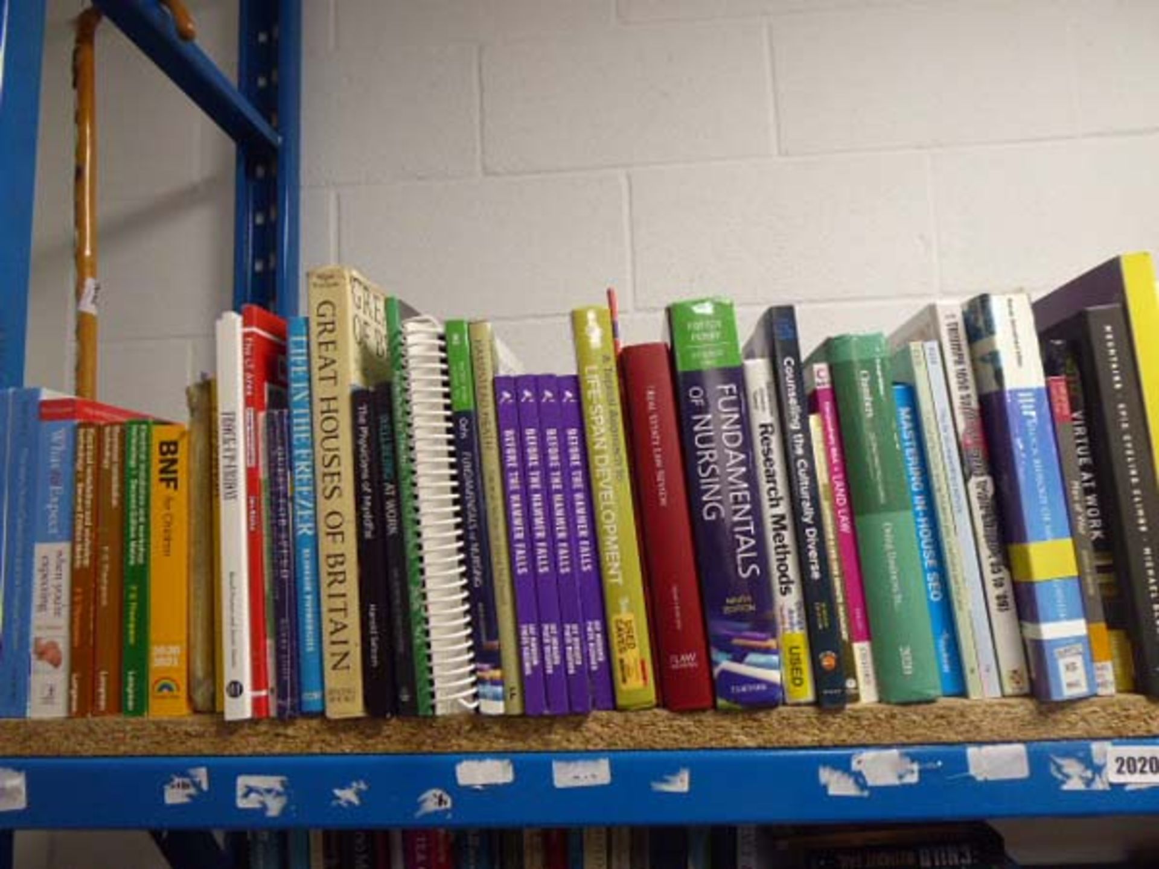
* **the white book located at [234, 521] estimated length (cm):** 28
* **approx. length of the black book located at [803, 496] (cm):** 27
* **est. length of the red book located at [259, 402] (cm):** 28
* **the yellow book located at [613, 509] len (cm):** 27
